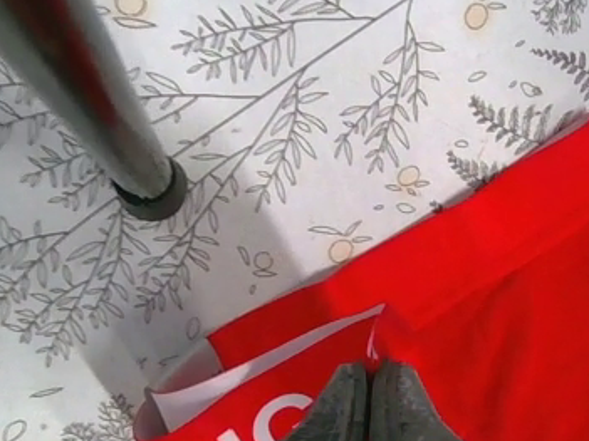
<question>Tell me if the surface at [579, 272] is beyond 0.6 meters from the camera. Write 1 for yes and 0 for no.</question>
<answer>0</answer>
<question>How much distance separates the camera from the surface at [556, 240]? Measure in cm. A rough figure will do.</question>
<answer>It's 26 centimeters away.</answer>
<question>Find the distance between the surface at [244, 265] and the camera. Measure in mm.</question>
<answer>Maybe 231 millimeters.</answer>
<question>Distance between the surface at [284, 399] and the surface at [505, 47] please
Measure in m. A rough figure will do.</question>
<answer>Somewhere around 0.14 meters.</answer>
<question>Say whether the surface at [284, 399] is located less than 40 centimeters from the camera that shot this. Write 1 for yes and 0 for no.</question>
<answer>1</answer>
